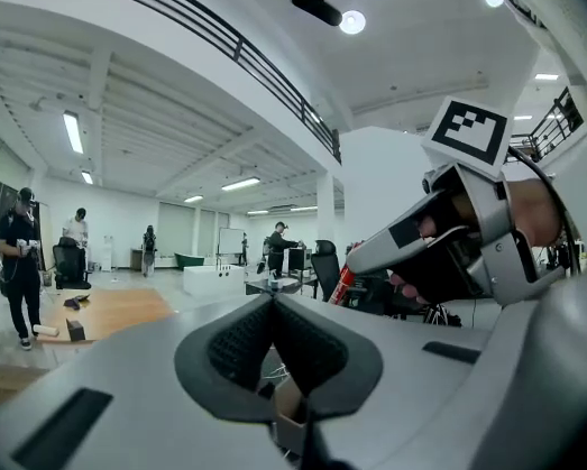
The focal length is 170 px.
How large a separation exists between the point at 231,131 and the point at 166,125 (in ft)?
3.09

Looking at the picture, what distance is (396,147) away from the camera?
3477 mm

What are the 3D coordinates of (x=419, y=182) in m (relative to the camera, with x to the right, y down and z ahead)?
(2.841, -1.093, 3.294)

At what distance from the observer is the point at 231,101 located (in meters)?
1.25

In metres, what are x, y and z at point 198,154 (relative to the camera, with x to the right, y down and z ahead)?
(-1.662, -1.404, 2.475)

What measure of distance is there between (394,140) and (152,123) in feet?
16.07

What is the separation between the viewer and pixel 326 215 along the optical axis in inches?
131.06

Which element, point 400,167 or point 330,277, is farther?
point 400,167

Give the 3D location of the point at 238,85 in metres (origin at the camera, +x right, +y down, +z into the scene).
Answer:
(-0.511, -1.469, 1.238)

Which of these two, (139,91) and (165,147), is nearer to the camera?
(139,91)

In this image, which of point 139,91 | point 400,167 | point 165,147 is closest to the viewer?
point 139,91

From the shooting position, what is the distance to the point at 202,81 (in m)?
0.96

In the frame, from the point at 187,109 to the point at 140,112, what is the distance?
68.8 centimetres

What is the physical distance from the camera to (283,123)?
1.88m

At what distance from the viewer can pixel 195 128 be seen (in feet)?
5.99

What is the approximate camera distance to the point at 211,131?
6.389ft

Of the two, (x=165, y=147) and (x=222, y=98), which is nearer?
(x=222, y=98)

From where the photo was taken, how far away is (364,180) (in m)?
3.87

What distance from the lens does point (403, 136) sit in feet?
11.10

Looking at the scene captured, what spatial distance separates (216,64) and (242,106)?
48.7cm

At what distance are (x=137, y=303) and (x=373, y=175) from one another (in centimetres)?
472.1

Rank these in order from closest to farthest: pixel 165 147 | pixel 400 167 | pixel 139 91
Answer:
1. pixel 139 91
2. pixel 165 147
3. pixel 400 167

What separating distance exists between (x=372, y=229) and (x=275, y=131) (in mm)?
3029
